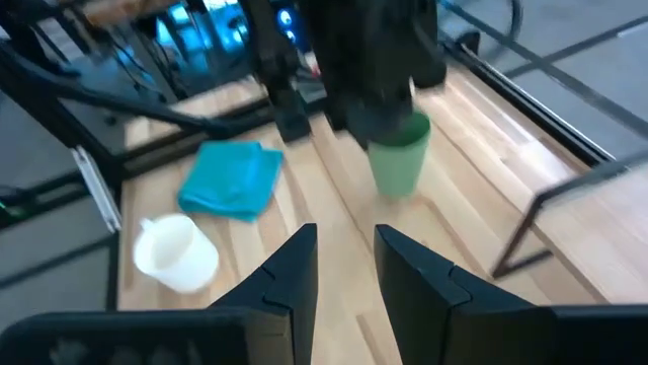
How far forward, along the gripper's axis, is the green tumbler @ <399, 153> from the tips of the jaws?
Still 30.7 centimetres.
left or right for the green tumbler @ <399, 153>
Looks like right.
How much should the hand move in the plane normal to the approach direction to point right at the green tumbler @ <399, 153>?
It's 8.5 centimetres right and 5.7 centimetres down.
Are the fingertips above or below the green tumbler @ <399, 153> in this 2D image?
The fingertips appear below the green tumbler @ <399, 153> in the 2D image.
